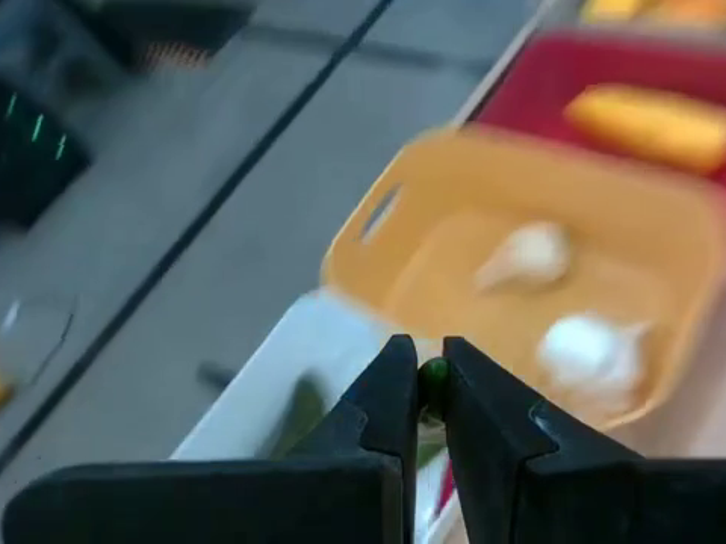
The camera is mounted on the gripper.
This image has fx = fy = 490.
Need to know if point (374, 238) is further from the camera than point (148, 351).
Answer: no
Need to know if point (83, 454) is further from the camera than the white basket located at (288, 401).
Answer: yes
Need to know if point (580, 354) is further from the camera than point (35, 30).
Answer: no
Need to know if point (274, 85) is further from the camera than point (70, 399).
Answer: yes
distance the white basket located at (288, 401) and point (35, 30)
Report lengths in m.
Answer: about 2.99 m
